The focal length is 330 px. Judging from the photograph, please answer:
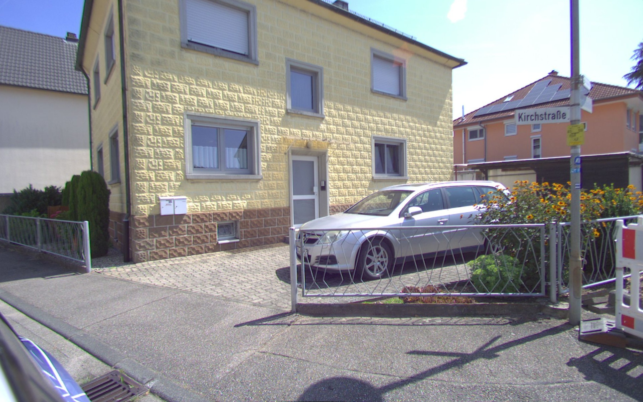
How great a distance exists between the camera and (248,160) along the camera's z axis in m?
8.69

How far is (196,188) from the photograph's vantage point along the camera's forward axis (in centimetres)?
763

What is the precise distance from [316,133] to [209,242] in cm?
427

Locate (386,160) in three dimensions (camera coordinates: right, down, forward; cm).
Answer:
(251, -137, 1200)

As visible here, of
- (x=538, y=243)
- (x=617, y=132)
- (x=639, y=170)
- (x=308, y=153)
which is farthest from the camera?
(x=617, y=132)

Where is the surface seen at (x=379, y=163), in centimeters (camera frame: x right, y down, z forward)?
(220, -123, 1174)

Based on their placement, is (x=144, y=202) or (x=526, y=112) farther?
(x=144, y=202)

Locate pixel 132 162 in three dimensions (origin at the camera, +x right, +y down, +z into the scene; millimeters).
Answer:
(-3790, -744, 6887)

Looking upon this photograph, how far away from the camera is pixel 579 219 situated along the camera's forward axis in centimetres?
376

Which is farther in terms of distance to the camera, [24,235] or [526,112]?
[24,235]

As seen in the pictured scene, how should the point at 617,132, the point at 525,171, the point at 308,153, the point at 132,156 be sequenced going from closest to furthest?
the point at 132,156
the point at 308,153
the point at 525,171
the point at 617,132

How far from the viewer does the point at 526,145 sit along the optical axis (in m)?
26.1

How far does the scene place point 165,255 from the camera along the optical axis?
7.19 meters

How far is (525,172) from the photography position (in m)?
15.1

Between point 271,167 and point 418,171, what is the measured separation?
656 centimetres

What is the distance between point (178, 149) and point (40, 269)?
375 cm

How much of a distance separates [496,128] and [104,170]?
28.2 metres

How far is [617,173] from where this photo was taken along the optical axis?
10472mm

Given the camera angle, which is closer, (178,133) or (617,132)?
(178,133)

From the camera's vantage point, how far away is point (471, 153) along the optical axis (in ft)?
97.3

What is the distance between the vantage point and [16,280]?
6244mm

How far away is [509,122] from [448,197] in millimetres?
25610

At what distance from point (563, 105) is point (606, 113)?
2583cm
